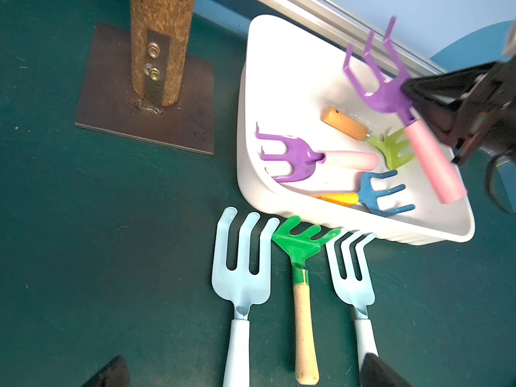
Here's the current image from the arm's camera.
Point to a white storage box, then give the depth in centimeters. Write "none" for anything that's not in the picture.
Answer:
[276, 72], 34 cm
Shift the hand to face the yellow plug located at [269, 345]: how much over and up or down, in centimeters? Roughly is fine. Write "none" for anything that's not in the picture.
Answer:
none
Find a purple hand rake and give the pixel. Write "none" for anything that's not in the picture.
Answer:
[381, 90]
